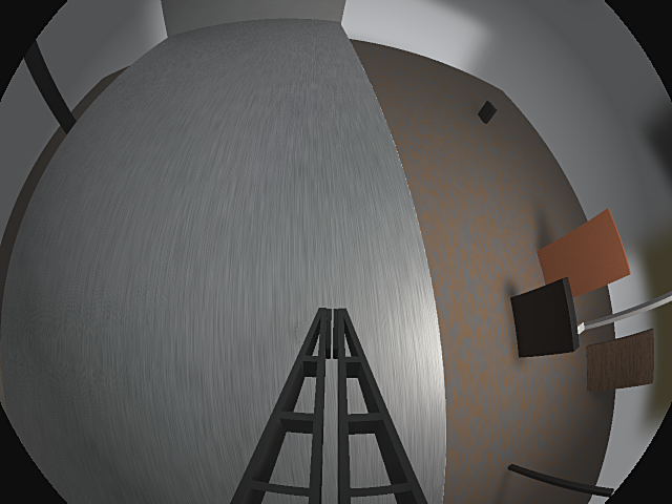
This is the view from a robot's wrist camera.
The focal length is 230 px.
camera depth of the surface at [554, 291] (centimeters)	90.4
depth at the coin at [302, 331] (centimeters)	22.6
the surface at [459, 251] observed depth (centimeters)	134.7
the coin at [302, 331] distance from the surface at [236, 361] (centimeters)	7.9
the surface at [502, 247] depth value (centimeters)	143.8
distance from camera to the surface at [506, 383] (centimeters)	104.0
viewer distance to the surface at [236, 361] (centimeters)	20.3
